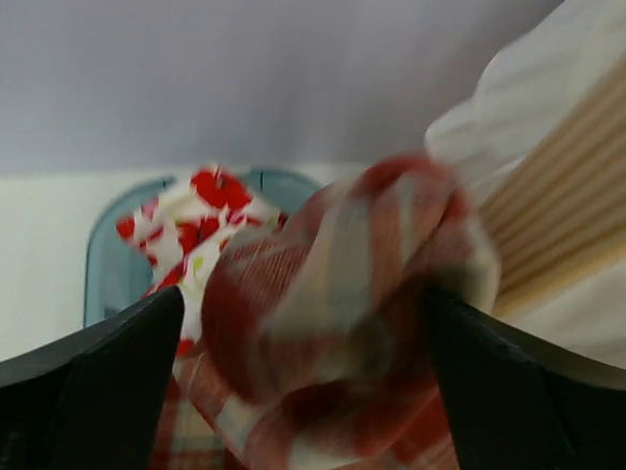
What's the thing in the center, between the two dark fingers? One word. Cloth
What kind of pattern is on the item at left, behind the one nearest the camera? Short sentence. It has red flower-like blotches on a white background.
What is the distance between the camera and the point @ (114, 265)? 16.5 inches
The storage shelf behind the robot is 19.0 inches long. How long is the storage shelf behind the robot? 19.0 inches
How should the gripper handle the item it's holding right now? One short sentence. Keep a firm pinch on the bunched fabric and lift it slowly so it doesn't slip or drag other items along.
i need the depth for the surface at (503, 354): 3.6 inches
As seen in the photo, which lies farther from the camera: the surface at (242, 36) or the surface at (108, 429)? the surface at (242, 36)
